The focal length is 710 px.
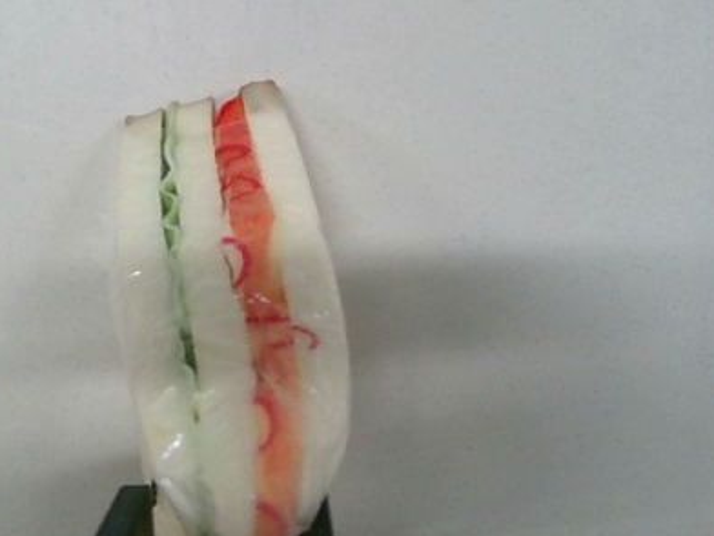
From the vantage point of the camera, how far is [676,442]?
255 mm

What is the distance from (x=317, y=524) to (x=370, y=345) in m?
0.097

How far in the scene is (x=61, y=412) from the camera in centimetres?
21.5

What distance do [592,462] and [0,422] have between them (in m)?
0.199

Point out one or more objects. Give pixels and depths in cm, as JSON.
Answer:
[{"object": "sandwich", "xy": [230, 380], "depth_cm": 14.2}, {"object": "tray", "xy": [565, 126], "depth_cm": 23.0}]

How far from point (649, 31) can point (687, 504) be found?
0.161 metres

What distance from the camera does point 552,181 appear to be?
23.2 cm

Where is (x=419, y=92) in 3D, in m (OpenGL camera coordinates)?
(0.018, 0.053, -0.221)

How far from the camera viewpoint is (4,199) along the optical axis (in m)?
0.203

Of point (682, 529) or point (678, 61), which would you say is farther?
point (682, 529)

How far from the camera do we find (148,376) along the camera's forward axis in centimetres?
14.3

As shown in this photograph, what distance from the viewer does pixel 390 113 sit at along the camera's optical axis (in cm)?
22.0

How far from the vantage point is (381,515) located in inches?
9.43

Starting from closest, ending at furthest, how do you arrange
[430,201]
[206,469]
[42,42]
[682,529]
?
[206,469], [42,42], [430,201], [682,529]

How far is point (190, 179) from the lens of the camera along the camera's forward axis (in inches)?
6.50

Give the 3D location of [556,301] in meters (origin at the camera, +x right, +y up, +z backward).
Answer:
(0.064, -0.011, -0.239)

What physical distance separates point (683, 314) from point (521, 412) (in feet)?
0.207

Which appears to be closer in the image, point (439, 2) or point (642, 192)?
point (439, 2)
